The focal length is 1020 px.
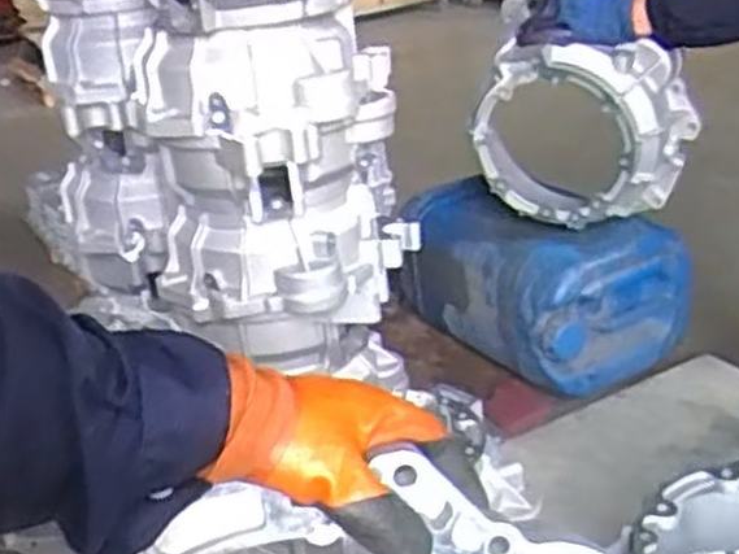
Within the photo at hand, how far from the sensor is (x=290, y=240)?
139.5 centimetres

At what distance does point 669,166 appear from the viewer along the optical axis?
5.012ft

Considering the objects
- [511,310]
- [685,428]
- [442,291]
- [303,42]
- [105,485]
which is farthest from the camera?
[442,291]

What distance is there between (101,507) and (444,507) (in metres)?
0.173

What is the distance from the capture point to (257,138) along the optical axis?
4.203ft

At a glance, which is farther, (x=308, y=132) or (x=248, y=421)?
(x=308, y=132)

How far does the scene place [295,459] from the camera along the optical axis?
479 millimetres

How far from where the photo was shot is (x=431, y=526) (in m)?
0.517

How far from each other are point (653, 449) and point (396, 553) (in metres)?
1.016

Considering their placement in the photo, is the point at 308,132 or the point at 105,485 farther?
the point at 308,132

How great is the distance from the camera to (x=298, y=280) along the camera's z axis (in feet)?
4.550

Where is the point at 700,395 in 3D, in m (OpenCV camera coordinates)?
(0.489, 0.175, 1.534)

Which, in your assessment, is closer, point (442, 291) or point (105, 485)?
point (105, 485)

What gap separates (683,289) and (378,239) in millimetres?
468

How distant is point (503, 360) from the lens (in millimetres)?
1693

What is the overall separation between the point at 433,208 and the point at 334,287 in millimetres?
438

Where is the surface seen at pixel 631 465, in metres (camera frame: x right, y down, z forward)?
(0.358, 0.257, 1.411)

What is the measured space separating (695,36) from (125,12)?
82.1cm

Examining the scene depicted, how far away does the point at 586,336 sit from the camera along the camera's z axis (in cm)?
155.7

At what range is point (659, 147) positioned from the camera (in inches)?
58.61

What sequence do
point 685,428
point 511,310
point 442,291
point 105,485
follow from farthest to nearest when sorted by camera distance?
point 442,291 > point 511,310 > point 685,428 > point 105,485

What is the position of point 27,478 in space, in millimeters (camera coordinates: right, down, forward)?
(-140, 83, 411)

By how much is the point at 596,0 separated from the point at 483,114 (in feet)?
0.924
